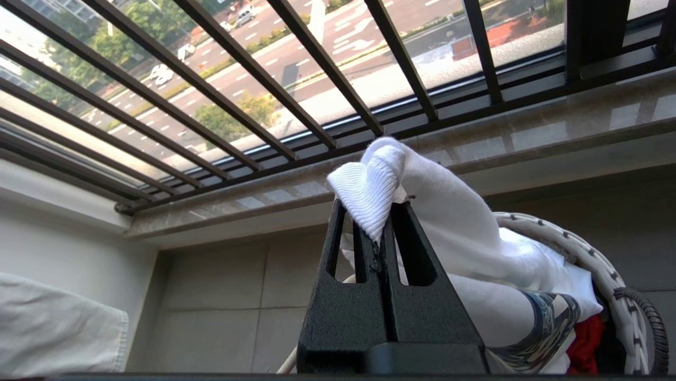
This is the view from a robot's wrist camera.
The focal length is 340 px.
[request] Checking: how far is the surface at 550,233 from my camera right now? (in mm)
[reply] 490 millimeters
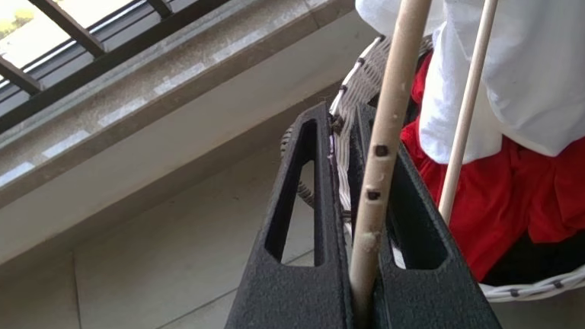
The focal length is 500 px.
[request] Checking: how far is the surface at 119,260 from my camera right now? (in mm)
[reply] 1041 millimeters
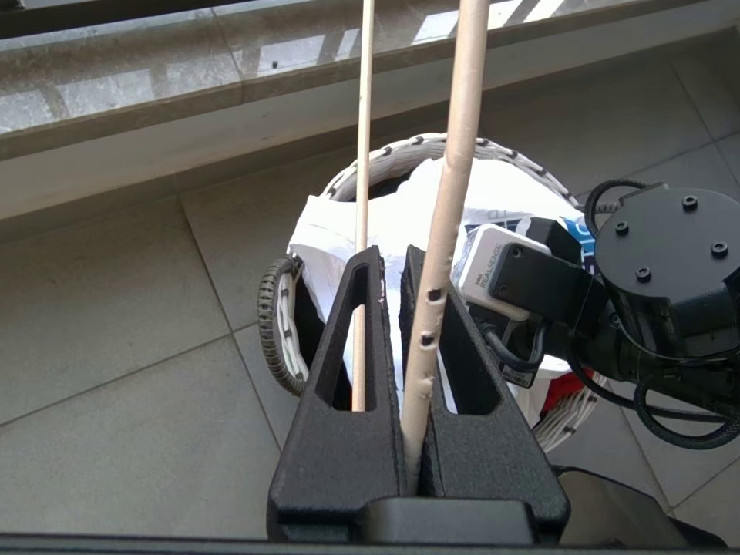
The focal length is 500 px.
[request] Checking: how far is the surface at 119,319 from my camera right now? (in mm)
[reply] 732 millimeters
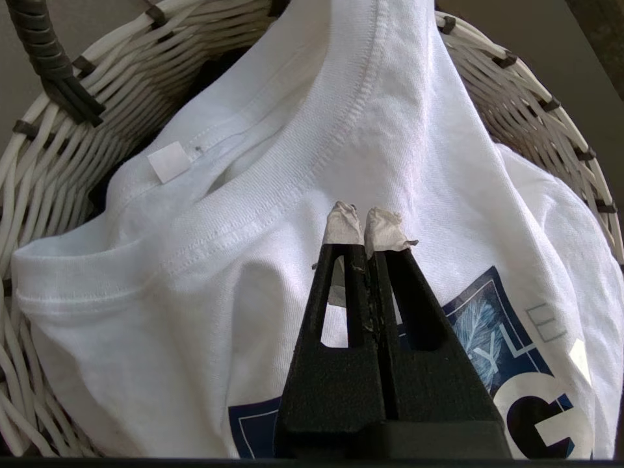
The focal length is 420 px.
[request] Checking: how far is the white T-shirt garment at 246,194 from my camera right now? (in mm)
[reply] 174 millimeters
